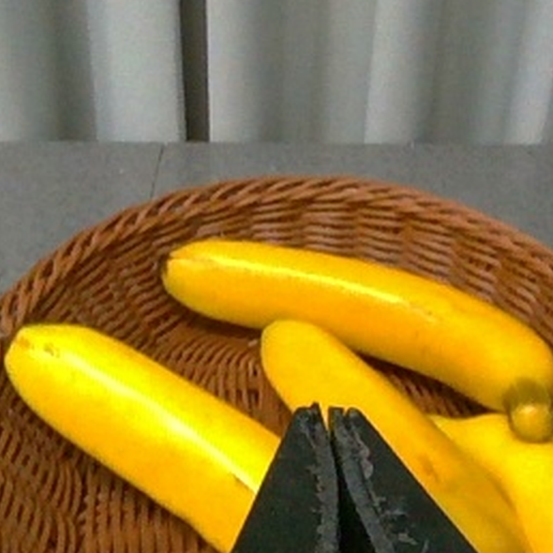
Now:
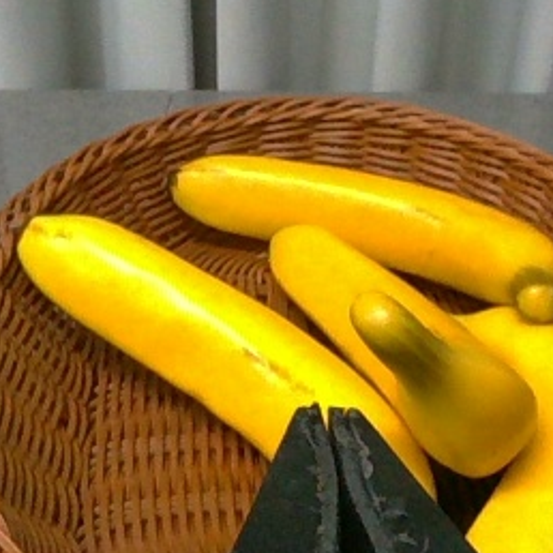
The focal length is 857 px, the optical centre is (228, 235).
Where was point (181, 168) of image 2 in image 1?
[171, 253]
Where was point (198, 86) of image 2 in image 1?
[190, 137]
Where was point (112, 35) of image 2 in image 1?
[102, 85]
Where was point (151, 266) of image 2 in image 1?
[139, 385]
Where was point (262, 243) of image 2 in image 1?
[253, 332]
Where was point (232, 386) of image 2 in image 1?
[222, 516]
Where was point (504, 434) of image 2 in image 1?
out of view
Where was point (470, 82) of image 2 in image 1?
[464, 130]
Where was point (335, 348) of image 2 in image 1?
hidden
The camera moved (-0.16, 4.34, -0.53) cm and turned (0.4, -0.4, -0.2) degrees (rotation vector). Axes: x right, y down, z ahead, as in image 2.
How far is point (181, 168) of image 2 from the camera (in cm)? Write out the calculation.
In image 1: (171, 253)
Lens distortion: small
With the camera's turn undone = (171, 253) rotated by (-0.4, 0.4, 0.2) degrees = (177, 259)
Shift in y = 259 - 168 = 91 px
Pixels from centre = 259 - 235 = 24 px
Depth = (focal length * move down - pixels from centre * move ahead) / shift = (857 * 4.34 - 24 * (-0.53)) / 91 = (3719.38 - (-12.72)) / 91 = 3732.1 / 91 = 41.0 cm
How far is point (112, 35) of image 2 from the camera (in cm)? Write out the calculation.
In image 1: (102, 85)
Lens distortion: small
With the camera's turn undone = (102, 85) rotated by (-0.4, 0.4, 0.2) degrees = (109, 91)
Shift in y = 91 - 35 = 56 px
Pixels from centre = 91 - 235 = -144 px
Depth = (focal length * move down - pixels from centre * move ahead) / shift = (857 * 4.34 - (-144) * (-0.53)) / 56 = (3719.38 - 76.32) / 56 = 3643.06 / 56 = 65.1 cm
